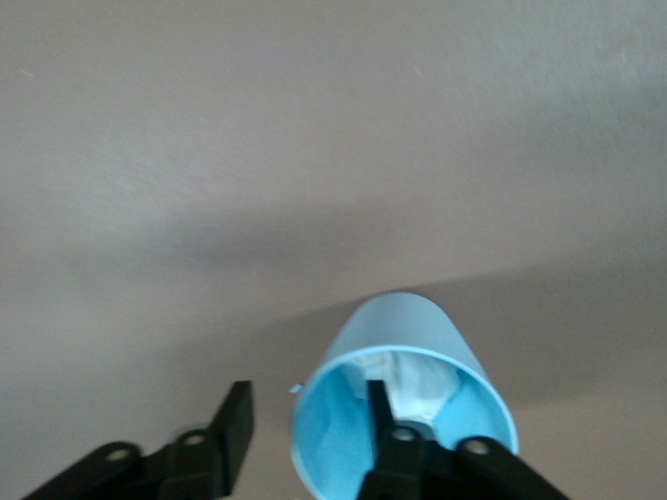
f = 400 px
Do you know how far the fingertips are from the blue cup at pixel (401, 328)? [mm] 48 mm
